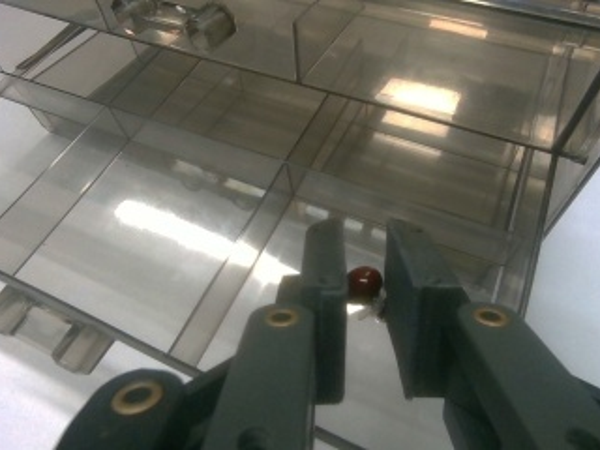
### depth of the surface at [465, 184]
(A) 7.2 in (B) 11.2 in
A

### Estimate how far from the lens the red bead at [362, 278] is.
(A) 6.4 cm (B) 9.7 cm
B

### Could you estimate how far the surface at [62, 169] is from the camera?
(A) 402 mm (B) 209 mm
B

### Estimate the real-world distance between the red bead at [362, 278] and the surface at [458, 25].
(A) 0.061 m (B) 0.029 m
A

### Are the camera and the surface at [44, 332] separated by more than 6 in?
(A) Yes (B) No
B

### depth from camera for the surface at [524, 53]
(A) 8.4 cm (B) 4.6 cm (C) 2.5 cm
A

